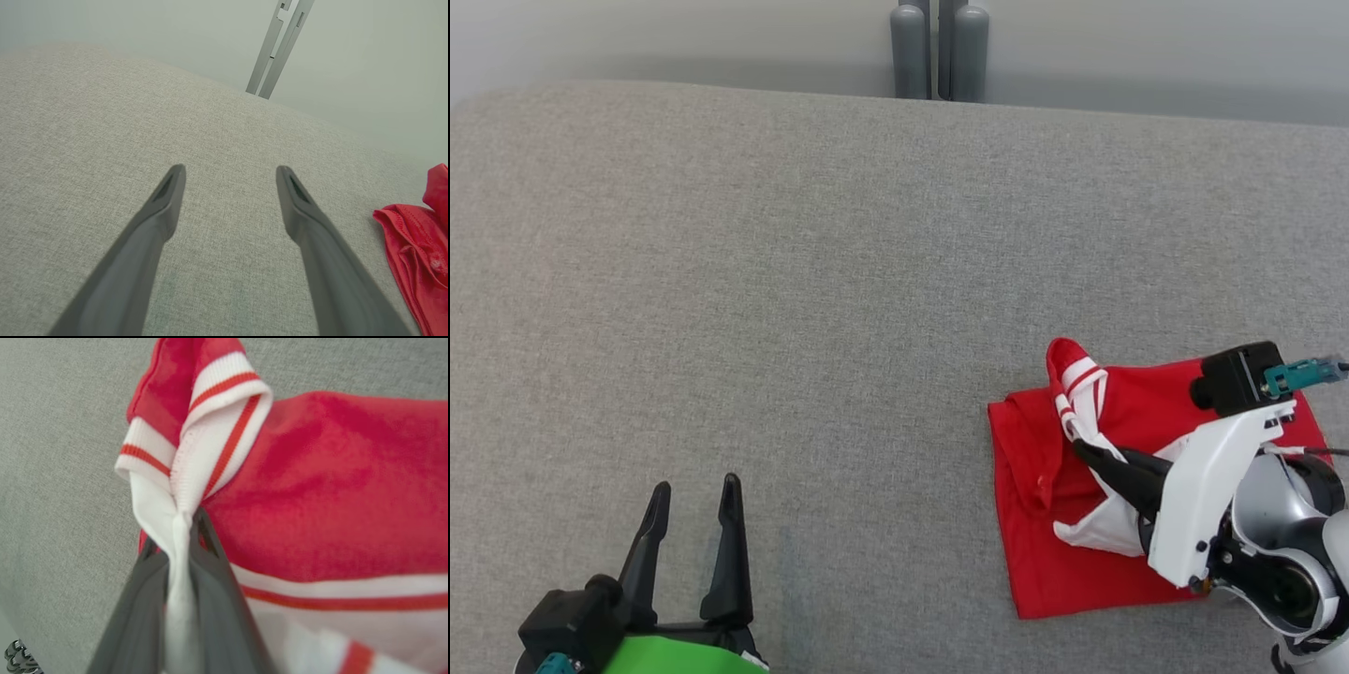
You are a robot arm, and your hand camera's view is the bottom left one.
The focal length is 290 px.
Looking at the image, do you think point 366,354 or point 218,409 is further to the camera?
point 366,354

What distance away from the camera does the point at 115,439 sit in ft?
0.655

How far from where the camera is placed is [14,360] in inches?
11.13

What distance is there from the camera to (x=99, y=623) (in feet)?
0.586

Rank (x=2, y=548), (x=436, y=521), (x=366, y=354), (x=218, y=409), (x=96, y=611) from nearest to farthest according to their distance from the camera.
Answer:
(x=218, y=409), (x=436, y=521), (x=366, y=354), (x=96, y=611), (x=2, y=548)

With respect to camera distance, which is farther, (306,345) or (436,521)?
(306,345)

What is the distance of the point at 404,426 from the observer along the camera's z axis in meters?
0.137

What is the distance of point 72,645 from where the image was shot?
7.29 inches

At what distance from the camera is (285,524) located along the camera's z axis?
13.5cm

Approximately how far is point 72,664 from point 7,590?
96 mm

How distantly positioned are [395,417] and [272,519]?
7.0cm

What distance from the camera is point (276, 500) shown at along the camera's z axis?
141 millimetres

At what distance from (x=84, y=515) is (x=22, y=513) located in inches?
3.05

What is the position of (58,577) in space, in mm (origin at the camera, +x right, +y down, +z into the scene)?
(-121, 54, 198)

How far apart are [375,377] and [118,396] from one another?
165 millimetres

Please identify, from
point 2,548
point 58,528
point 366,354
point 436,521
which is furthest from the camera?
point 2,548

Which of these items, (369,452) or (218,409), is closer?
(218,409)

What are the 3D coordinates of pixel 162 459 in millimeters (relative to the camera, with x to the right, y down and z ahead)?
(-21, -16, 98)

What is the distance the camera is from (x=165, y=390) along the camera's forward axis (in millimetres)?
102

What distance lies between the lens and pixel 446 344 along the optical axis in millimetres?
148

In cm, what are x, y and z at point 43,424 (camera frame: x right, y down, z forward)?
(-16.2, -7.4, 23.5)

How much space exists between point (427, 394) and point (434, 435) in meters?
0.025

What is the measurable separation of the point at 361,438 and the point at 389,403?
0.067 ft
